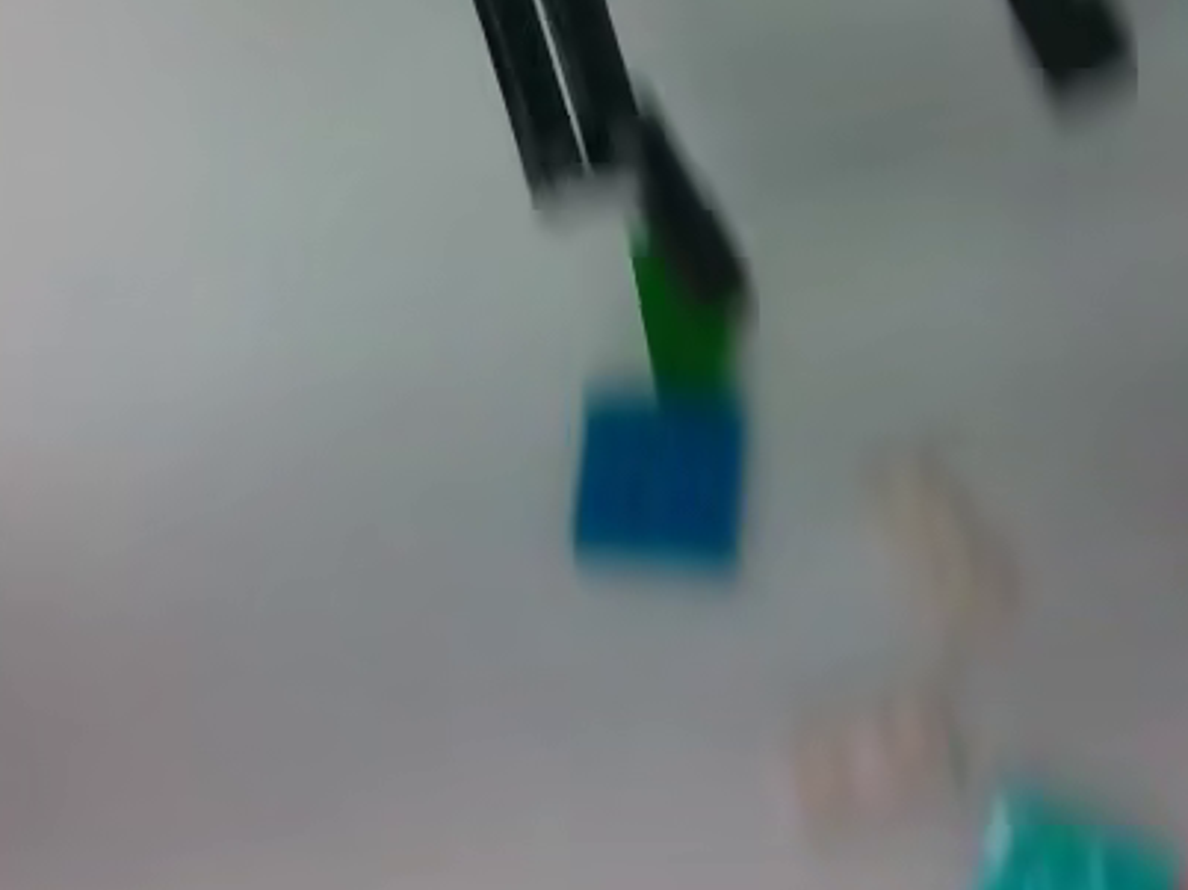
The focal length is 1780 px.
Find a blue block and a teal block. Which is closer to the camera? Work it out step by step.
Blue block: at (660, 489), depth ~ 33.9 cm
Teal block: at (1059, 861), depth ~ 30.5 cm
Compare the depths: 30.5 < 33.9
Closer to the camera: teal block
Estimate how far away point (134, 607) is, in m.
0.357
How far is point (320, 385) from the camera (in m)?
0.368
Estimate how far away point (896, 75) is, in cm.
37.1
